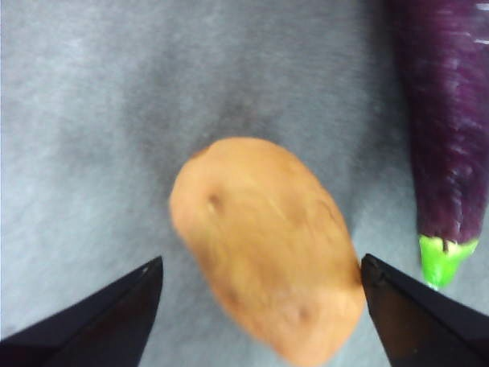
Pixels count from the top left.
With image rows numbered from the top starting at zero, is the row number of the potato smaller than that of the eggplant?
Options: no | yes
no
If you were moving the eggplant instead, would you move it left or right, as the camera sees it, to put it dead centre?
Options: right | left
left
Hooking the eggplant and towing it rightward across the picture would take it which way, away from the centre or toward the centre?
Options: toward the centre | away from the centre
away from the centre
